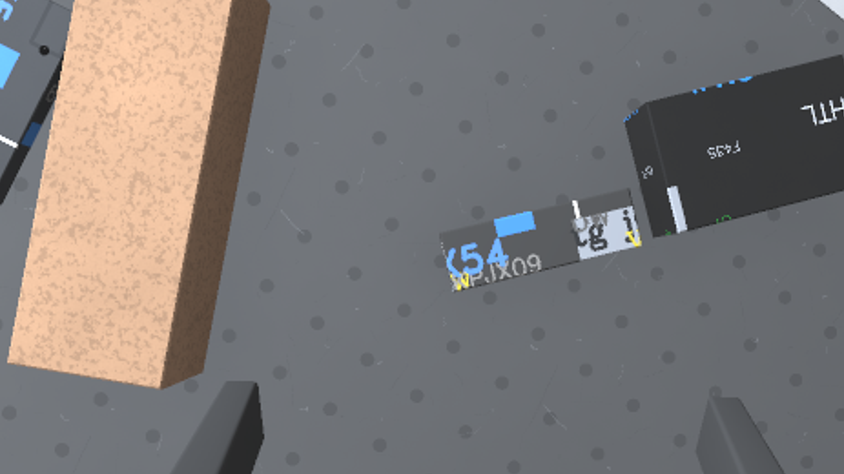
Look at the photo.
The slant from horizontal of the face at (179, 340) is 89 degrees.
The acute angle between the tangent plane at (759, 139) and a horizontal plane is 0 degrees.
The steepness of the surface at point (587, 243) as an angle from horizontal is 0 degrees.
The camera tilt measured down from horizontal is 87 degrees.
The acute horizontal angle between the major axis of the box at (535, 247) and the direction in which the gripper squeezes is 16 degrees.
